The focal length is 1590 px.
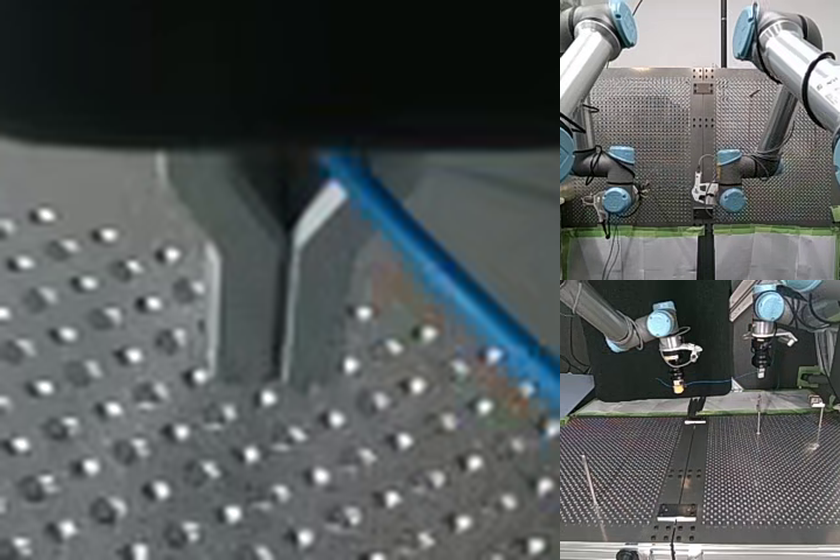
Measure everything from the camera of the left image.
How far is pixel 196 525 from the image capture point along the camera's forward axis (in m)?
0.417

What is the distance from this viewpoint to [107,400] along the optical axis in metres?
0.436

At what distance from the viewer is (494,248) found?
19.66 inches

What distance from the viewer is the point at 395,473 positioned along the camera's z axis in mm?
438

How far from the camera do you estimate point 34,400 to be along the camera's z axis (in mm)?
432

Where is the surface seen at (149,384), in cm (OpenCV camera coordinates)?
(-3.7, 2.9, 44.3)

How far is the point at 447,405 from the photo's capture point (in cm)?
45.7

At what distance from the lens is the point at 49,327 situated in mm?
448

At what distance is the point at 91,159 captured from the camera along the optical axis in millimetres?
492

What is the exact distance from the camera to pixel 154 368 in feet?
1.462
